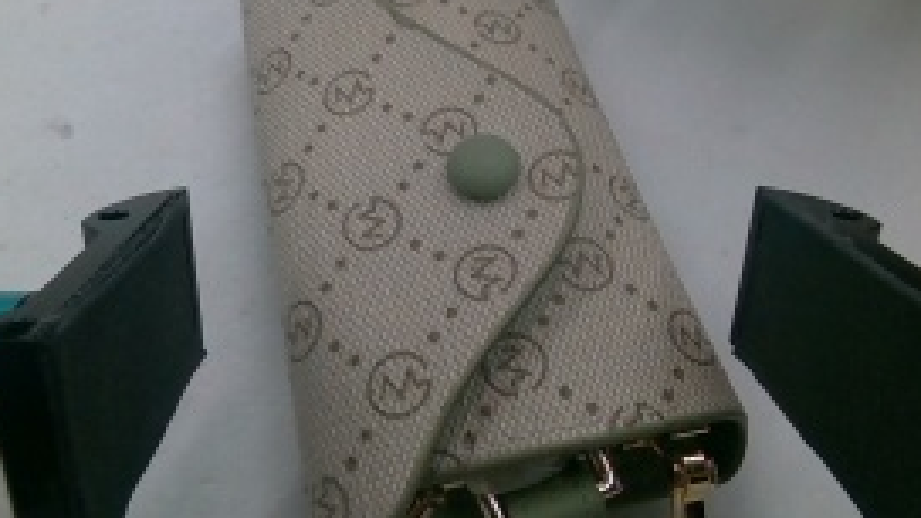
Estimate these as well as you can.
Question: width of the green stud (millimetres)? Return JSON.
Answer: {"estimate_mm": 10}

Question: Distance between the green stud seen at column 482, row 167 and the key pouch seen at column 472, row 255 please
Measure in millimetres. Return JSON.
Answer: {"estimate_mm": 13}

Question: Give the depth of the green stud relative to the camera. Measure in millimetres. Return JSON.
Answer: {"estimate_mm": 104}

